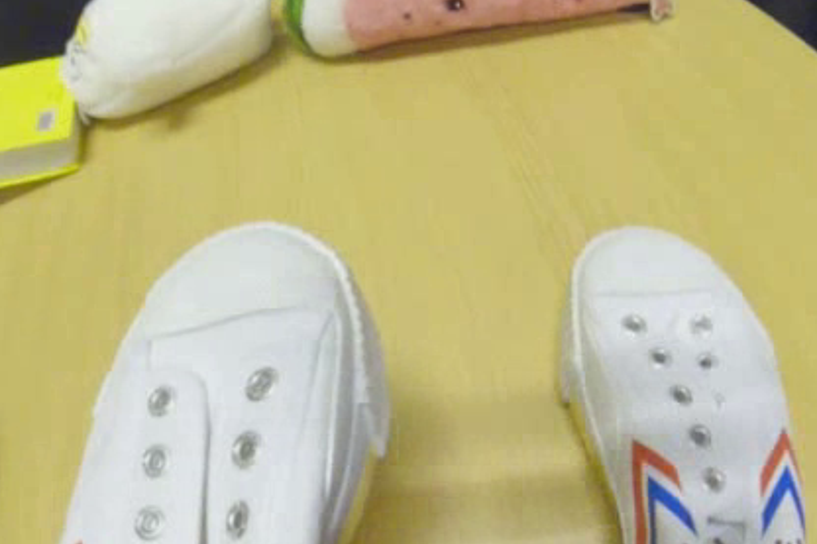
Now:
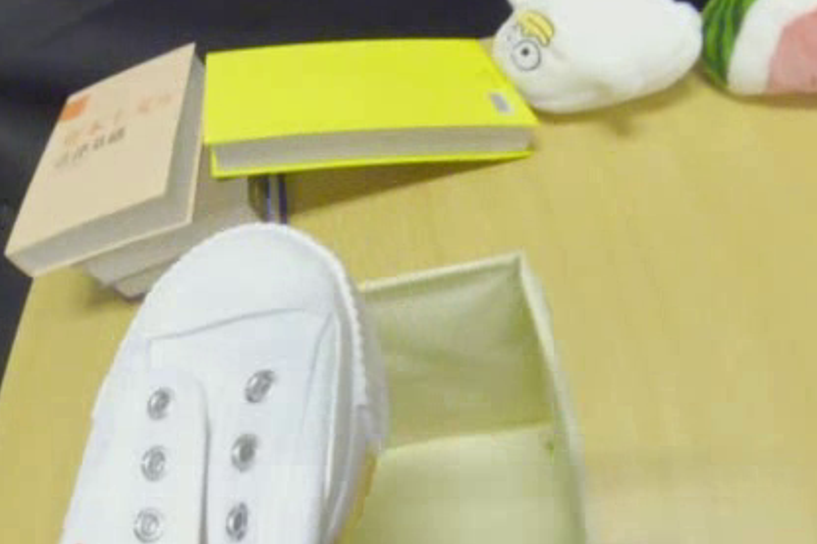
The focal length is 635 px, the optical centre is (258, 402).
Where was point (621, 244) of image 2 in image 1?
[111, 251]
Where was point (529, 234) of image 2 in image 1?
[38, 252]
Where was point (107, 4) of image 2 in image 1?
out of view
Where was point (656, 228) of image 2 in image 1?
[155, 227]
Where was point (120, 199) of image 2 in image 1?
out of view
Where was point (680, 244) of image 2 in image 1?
[170, 241]
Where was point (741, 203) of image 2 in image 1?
[268, 180]
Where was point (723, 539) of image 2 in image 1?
out of view
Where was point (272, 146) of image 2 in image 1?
out of view
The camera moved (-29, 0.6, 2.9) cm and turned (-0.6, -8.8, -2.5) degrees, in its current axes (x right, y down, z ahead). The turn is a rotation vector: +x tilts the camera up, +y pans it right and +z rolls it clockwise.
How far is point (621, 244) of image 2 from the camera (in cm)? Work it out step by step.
Match in image 1: (111, 251)
Lens distortion: too large to triangulate
Depth by eye ≈ 38.7 cm
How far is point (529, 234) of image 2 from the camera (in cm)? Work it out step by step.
Match in image 1: (38, 252)
Lens distortion: too large to triangulate
Depth by eye ≈ 42.8 cm
